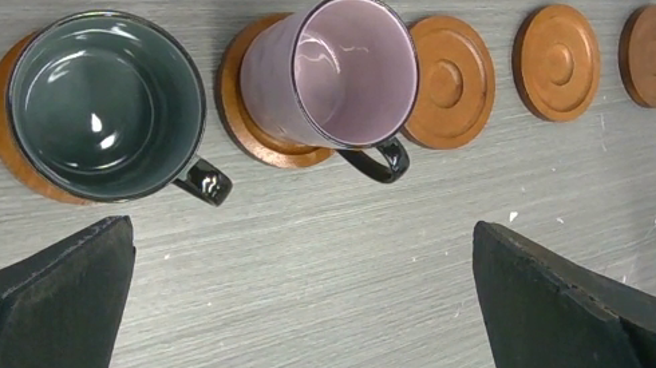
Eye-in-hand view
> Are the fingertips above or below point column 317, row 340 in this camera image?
Above.
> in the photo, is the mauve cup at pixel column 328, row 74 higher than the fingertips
Yes.
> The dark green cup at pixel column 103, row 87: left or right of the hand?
Left.
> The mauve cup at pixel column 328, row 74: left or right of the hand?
Right.
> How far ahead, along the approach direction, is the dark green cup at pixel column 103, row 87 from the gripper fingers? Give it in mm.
Around 171 millimeters.
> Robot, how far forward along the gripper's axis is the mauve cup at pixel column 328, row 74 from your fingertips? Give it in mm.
Around 230 millimeters.
